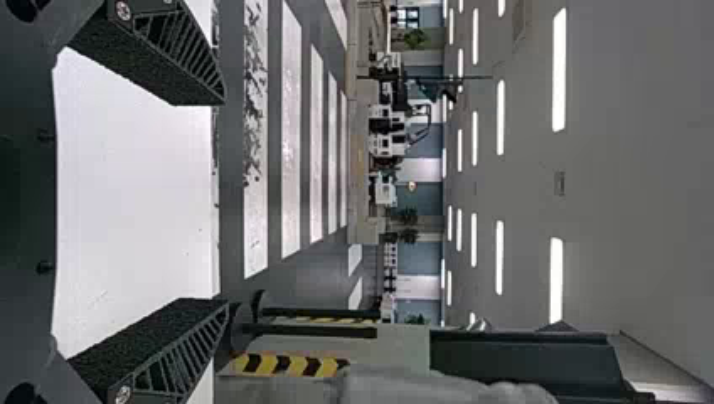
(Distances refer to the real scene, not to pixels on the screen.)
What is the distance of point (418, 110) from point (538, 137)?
6839mm

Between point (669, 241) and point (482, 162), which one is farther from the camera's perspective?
point (482, 162)

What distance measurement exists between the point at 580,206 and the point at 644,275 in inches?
40.42

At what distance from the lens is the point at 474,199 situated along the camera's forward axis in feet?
27.897

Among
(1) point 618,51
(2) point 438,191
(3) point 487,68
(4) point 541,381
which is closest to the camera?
(4) point 541,381

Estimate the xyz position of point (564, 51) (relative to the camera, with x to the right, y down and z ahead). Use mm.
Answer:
(2095, -1548, 3762)

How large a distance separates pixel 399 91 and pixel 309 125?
6175 mm

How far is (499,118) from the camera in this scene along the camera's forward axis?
6229 mm

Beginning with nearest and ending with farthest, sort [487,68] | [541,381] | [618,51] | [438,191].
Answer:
[541,381]
[618,51]
[487,68]
[438,191]

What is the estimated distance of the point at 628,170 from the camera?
267.6cm

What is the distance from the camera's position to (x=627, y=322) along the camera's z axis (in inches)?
104.63

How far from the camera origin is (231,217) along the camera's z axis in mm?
2224

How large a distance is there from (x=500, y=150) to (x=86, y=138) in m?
6.461

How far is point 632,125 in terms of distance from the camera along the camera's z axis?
2.640 metres

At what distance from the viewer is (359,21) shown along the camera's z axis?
666.5 centimetres

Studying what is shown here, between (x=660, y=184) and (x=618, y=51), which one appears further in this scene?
(x=618, y=51)

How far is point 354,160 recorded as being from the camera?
7041mm

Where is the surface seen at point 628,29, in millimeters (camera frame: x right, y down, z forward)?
(1985, -1278, 2704)

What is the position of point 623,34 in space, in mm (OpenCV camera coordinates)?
(1993, -1269, 2766)

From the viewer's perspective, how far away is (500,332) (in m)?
1.500

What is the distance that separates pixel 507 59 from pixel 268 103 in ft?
14.899

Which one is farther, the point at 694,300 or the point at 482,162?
the point at 482,162

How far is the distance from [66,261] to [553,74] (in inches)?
183.26
